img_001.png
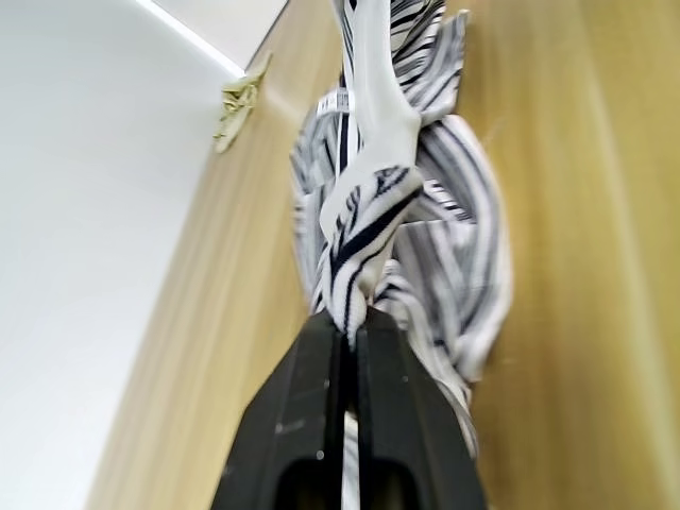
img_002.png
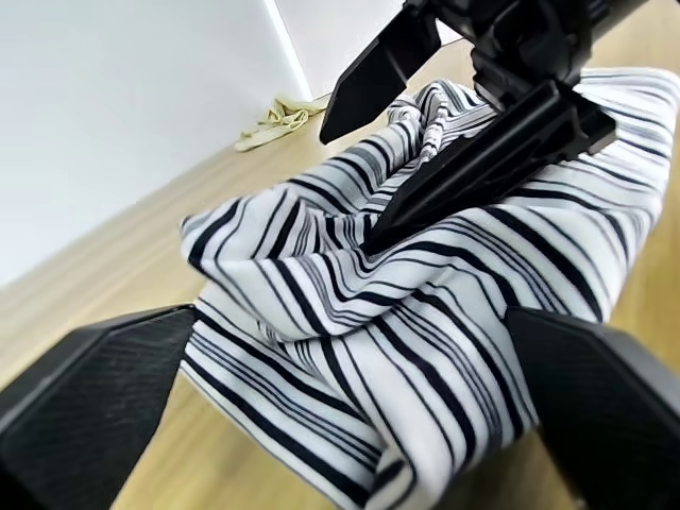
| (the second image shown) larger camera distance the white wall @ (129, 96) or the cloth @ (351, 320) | The white wall |
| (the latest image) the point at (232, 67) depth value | 767 mm |
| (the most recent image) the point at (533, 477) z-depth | 83 mm |
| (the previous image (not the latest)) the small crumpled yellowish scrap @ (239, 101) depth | 702 mm |
